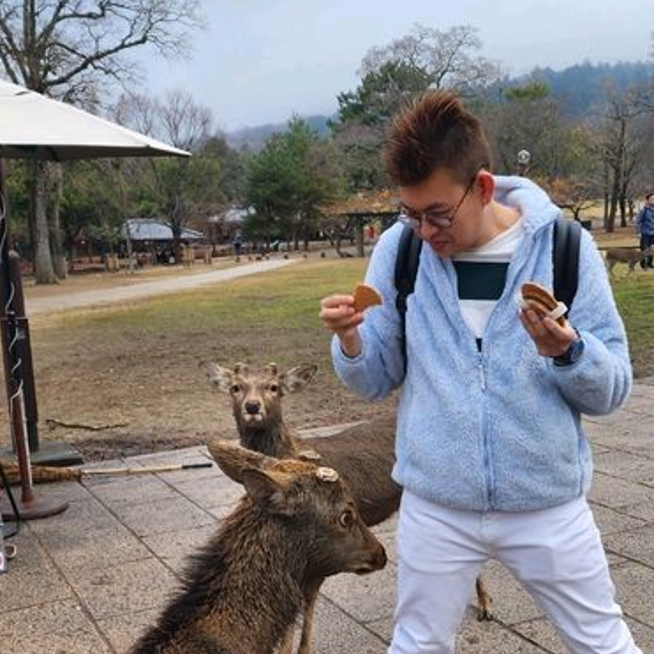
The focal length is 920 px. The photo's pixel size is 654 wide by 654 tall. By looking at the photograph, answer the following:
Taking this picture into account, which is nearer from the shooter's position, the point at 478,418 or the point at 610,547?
the point at 478,418

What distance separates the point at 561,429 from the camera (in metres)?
2.54

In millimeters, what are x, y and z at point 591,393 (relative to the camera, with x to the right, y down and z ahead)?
(706, 180, 2449)

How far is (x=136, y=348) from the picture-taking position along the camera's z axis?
16679 mm

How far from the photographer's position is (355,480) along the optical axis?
4.66 meters

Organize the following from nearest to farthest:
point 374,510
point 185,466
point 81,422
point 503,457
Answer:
1. point 503,457
2. point 374,510
3. point 185,466
4. point 81,422

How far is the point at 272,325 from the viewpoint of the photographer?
19.2 meters

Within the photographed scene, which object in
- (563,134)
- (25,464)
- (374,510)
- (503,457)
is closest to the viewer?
(503,457)

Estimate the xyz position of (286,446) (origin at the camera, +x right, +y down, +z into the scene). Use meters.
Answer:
(-0.24, 0.70, 5.30)

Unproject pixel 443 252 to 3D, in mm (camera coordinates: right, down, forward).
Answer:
(325, -204, 2598)

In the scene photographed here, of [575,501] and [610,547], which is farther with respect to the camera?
[610,547]

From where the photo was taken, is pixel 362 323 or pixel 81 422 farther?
pixel 81 422

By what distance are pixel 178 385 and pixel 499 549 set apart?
33.3ft

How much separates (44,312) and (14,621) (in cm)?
2212

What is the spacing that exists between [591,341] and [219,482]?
523cm

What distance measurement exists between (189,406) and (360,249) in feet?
149

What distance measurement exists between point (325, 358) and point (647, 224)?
764 inches

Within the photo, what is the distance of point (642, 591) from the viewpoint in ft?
15.7

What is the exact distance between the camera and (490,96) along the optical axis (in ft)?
263

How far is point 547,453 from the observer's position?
2505mm

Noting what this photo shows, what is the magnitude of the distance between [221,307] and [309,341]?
8.39 meters

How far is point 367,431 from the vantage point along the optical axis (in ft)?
17.1

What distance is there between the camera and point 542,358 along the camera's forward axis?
252cm
